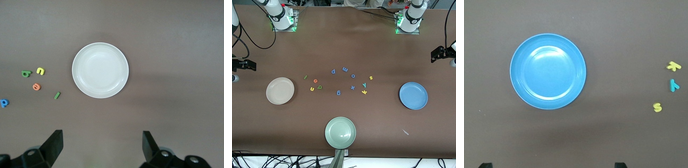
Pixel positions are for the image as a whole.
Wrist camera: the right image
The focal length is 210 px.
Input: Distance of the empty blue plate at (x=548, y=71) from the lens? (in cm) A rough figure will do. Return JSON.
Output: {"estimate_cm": 55}
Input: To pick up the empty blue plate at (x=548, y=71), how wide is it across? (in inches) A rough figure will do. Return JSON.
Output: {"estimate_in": 8}
